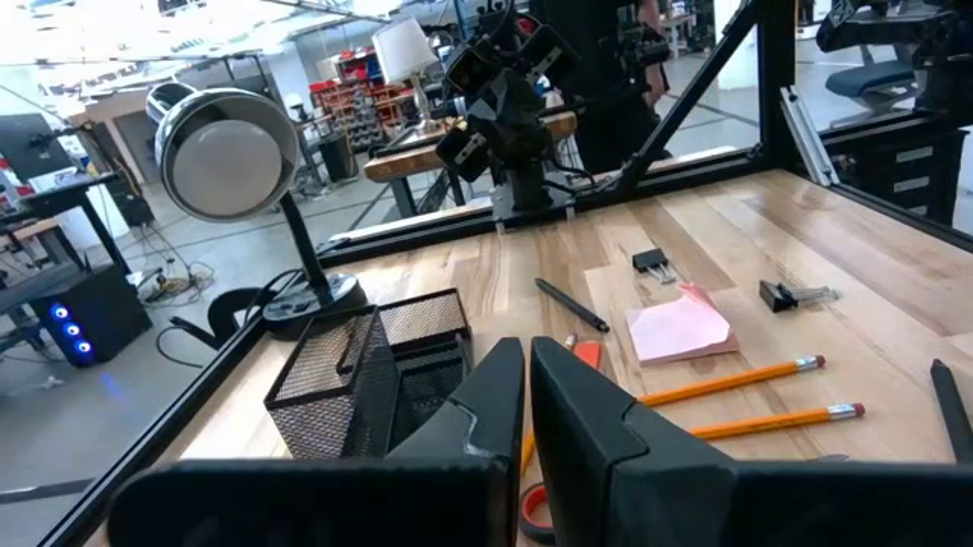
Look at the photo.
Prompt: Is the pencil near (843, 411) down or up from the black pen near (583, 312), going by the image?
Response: down

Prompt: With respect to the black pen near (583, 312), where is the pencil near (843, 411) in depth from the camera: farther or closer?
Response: closer

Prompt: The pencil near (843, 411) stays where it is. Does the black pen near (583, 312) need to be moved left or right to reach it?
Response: right

